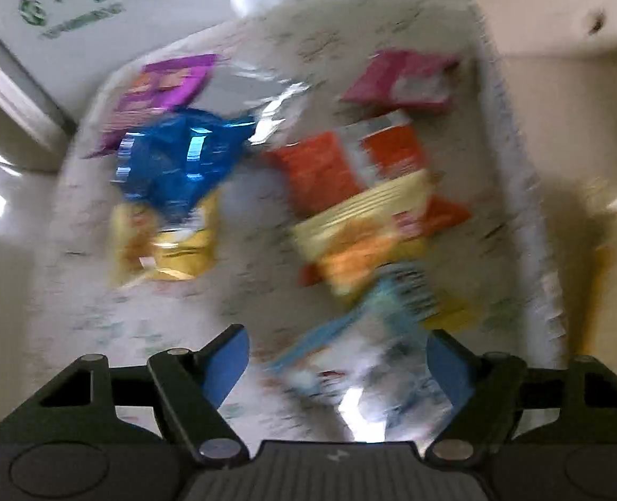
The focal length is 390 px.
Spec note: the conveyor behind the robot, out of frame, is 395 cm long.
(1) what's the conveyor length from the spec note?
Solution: The conveyor is 395 cm long.
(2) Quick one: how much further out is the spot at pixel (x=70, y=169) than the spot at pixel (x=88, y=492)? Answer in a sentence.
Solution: The camera's distance to the spot at pixel (x=70, y=169) is greater than its distance to the spot at pixel (x=88, y=492) by 29 cm.
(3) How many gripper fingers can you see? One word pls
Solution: Two
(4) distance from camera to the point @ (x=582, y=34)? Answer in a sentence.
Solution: The z-distance from the camera to the point @ (x=582, y=34) is 20 cm.
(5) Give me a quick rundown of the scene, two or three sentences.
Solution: Colourful, shiny wrappers or packets are scattered over a pale surface, some of them overlapping. A dark gripper comes in from the bottom edge, and there's a tan, box-like area along the right side.
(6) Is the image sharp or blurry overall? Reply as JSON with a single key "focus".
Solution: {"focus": "blurry"}
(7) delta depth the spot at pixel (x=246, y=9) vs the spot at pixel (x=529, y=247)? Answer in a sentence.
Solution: The spot at pixel (x=246, y=9) is farther from the camera than the spot at pixel (x=529, y=247) by 22 cm.
